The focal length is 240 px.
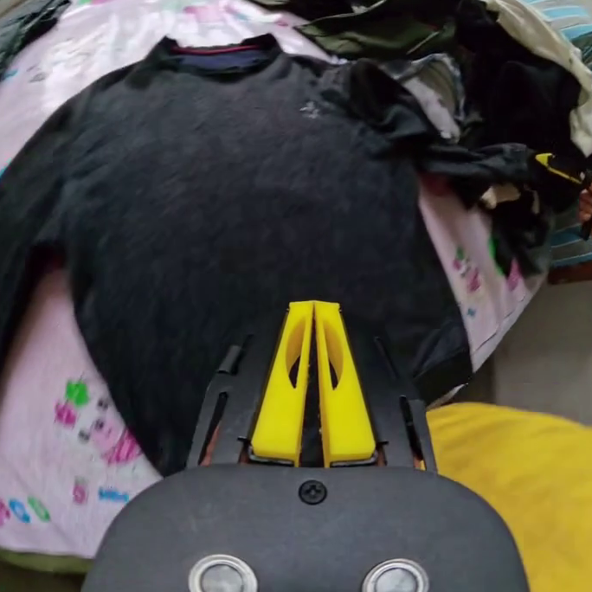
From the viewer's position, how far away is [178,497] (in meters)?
0.042

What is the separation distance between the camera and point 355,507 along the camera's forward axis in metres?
0.040

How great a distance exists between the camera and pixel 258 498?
0.043 meters

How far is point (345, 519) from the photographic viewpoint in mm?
38

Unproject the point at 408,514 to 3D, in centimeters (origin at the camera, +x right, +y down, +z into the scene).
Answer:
(2.5, 4.9, 3.7)

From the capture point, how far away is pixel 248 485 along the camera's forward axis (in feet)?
0.150

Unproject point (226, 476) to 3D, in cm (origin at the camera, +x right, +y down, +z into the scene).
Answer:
(-1.7, 4.3, 4.7)

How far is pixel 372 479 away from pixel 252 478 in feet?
0.094

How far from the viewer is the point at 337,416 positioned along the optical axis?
0.069 metres

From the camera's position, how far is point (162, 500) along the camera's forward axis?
0.131 feet

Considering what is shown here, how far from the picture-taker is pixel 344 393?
0.249ft

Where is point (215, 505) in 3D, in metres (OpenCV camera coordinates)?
(-0.019, 0.047, 0.041)

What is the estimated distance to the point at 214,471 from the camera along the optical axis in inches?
1.89
